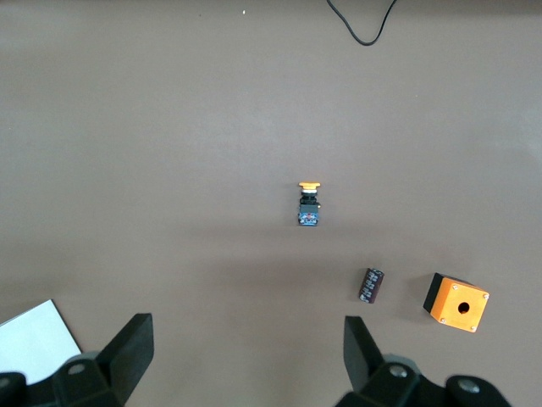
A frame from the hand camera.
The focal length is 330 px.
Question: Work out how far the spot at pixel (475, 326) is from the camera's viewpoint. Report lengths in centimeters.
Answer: The camera is 59cm from the spot at pixel (475, 326).

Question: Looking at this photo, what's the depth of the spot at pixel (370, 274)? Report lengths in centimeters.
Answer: Approximately 63cm.

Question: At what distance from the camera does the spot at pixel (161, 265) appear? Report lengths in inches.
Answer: About 25in.

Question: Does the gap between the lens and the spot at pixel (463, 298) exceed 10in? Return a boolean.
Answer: true

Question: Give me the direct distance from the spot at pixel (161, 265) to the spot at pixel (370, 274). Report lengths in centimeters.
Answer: Roughly 41cm in a straight line.

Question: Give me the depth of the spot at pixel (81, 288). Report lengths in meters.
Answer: It's roughly 0.65m from the lens.

